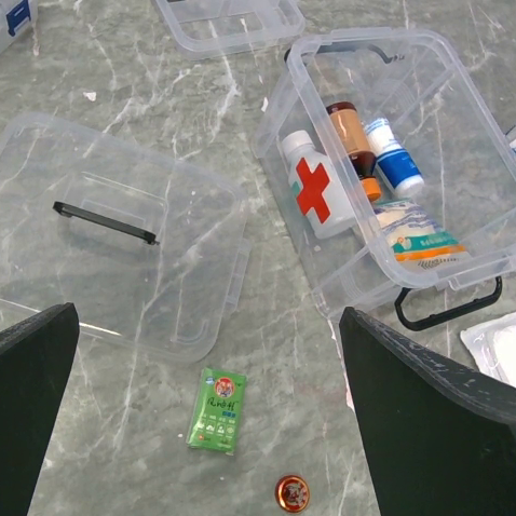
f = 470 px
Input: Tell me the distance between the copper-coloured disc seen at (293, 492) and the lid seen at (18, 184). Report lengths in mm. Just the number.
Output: 332
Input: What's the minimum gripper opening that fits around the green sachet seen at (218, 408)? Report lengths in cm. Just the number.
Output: 3.5
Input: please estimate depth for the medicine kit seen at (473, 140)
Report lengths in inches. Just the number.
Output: 15.9
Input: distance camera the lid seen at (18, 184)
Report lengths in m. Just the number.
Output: 0.391
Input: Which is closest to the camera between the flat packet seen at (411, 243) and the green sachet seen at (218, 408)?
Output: green sachet
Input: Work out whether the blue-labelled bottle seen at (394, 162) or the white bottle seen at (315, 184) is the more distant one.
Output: blue-labelled bottle
